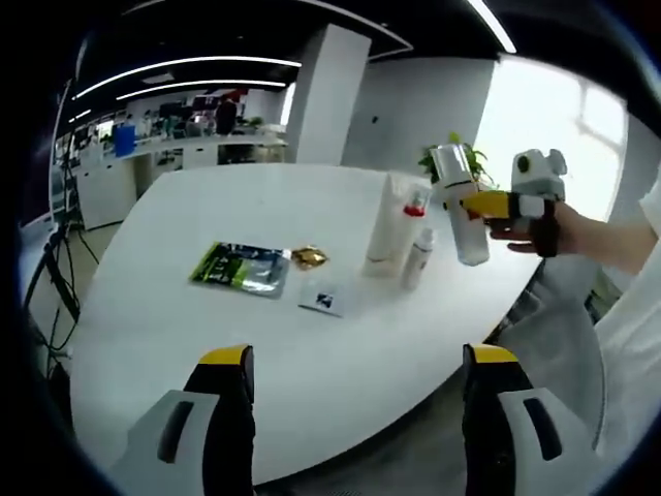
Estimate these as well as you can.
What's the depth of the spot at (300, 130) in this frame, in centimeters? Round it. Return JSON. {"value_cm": 237}
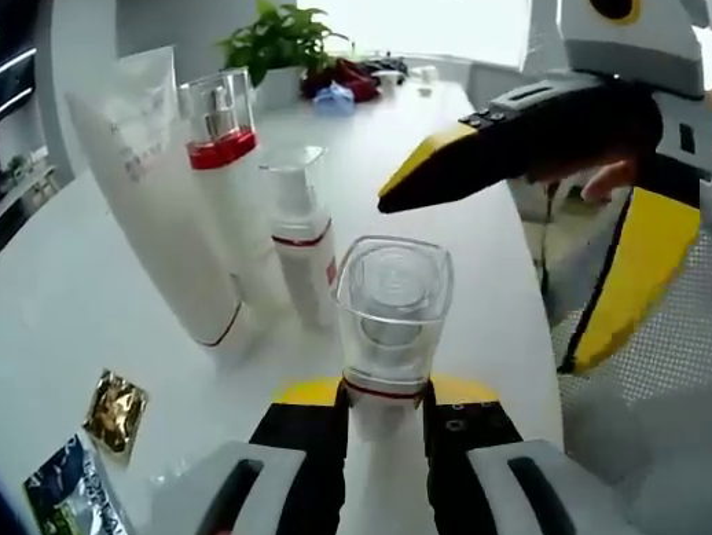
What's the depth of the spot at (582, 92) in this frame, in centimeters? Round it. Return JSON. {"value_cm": 8}
